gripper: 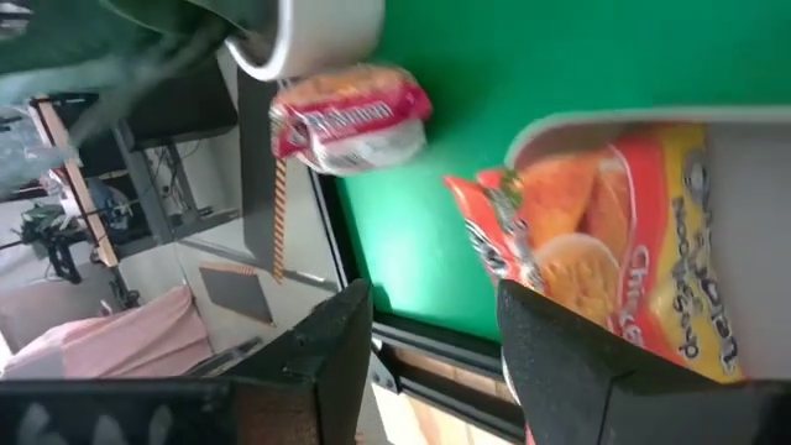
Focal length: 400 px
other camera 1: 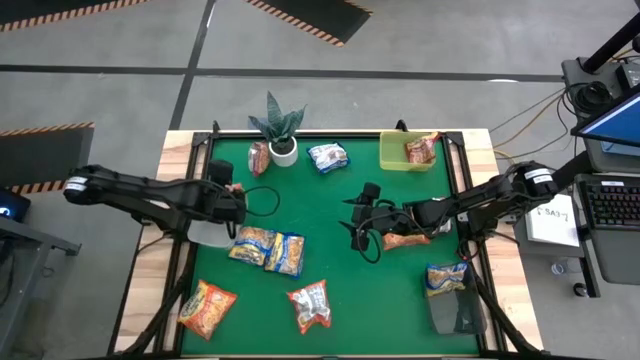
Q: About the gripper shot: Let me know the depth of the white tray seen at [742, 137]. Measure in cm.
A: approx. 16.3 cm
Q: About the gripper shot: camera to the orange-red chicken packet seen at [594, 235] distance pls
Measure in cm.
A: approx. 13.5 cm
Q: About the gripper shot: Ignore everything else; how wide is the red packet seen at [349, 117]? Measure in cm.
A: approx. 6.2 cm
